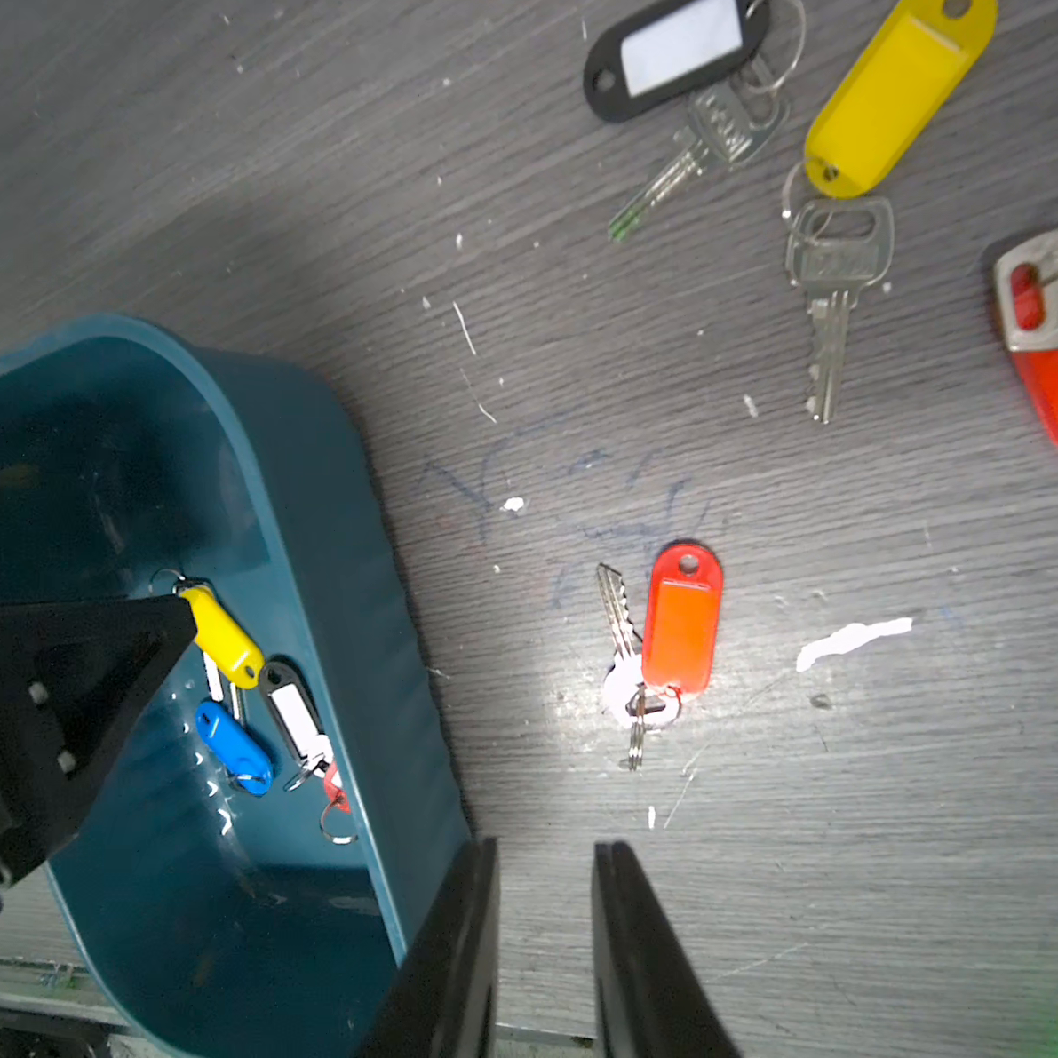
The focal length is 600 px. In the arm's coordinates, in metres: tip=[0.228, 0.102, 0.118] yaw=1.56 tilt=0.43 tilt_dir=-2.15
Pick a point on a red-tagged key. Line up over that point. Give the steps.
Red-tagged key: pixel (680, 620)
Spot straight below the gripper: (686, 623)
Gap right in the picture: about -0.002 m
Gap up in the picture: about 0.001 m
Picture right, in the arm's axes = (cos(yaw), sin(yaw)) = (cos(1.56), sin(1.56)) = (0.011, 1.000)
Picture up, in the arm's axes = (-sin(yaw), cos(yaw)) = (-1.000, 0.011)
Move = gap right * picture right + gap up * picture up = -0.002 * (0.011, 1.000) + 0.001 * (-1.000, 0.011) = (-0.001, -0.002) m
Goal = tip + move = (0.228, 0.102) + (-0.001, -0.002) = (0.227, 0.100) m
Length of the move = sqrt((-0.001)^2 + (-0.002)^2) = 0.002 m
Lined up already (within 0.02 m)? 0.002 < 0.02, so yes
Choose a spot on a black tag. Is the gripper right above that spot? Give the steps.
Black tag: pixel (292, 713)
Spot straight below the gripper: (686, 623)
Gap right in the picture: about -0.160 m
Gap up in the picture: about -0.059 m
Picture right, in the arm's axes = (cos(yaw), sin(yaw)) = (cos(1.56), sin(1.56)) = (0.011, 1.000)
Picture up, in the arm's axes = (-sin(yaw), cos(yaw)) = (-1.000, 0.011)
Move = gap right * picture right + gap up * picture up = -0.160 * (0.011, 1.000) + (-0.059) * (-1.000, 0.011) = (0.057, -0.161) m
Goal = tip + move = (0.228, 0.102) + (0.057, -0.161) = (0.285, -0.059) m
Length of the move = sqrt(0.057^2 + (-0.161)^2) = 0.171 m
Lined up (within 0.02 m)? 0.171 >= 0.02, so no
